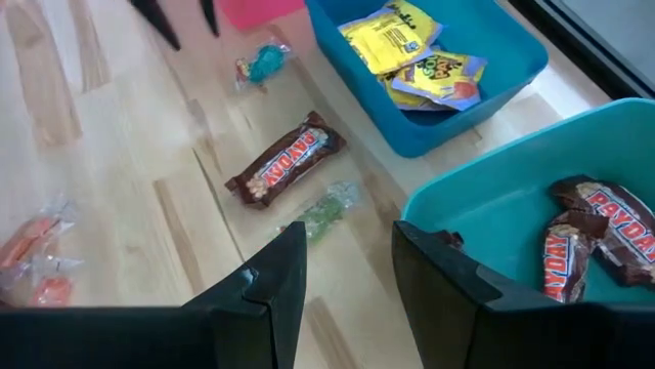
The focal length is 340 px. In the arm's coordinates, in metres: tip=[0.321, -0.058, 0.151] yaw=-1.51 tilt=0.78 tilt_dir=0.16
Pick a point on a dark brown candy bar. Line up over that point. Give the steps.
Dark brown candy bar: at (576, 229)
Where the gripper would land: (359, 291)
Offset right in the image ≈ 0.155 m
Offset up in the image ≈ 0.039 m
Image right, in the arm's axes = (cos(yaw), sin(yaw)) = (cos(-1.51), sin(-1.51)) = (0.061, -0.998)
Image up, in the arm's axes = (-sin(yaw), cos(yaw)) = (0.998, 0.061)
Move = offset right × image right + offset up × image up = 0.155 × (0.061, -0.998) + 0.039 × (0.998, 0.061) = (0.048, -0.152) m
New position = tip + move = (0.321, -0.058) + (0.048, -0.152) = (0.369, -0.210) m
Distance to move = √(0.048² + (-0.152)²) = 0.159 m
Lined up to begin with (within 0.02 m)? 0.159 ≥ 0.02, so no
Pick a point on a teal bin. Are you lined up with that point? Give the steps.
Teal bin: at (487, 201)
Where the gripper would land: (359, 291)
Offset right in the image ≈ 0.103 m
Offset up in the image ≈ 0.068 m
Image right, in the arm's axes = (cos(yaw), sin(yaw)) = (cos(-1.51), sin(-1.51)) = (0.061, -0.998)
Image up, in the arm's axes = (-sin(yaw), cos(yaw)) = (0.998, 0.061)
Move = offset right × image right + offset up × image up = 0.103 × (0.061, -0.998) + 0.068 × (0.998, 0.061) = (0.074, -0.099) m
New position = tip + move = (0.321, -0.058) + (0.074, -0.099) = (0.395, -0.157) m
Distance to move = √(0.074² + (-0.099)²) = 0.124 m
Lined up (within 0.02 m)? 0.124 ≥ 0.02, so no
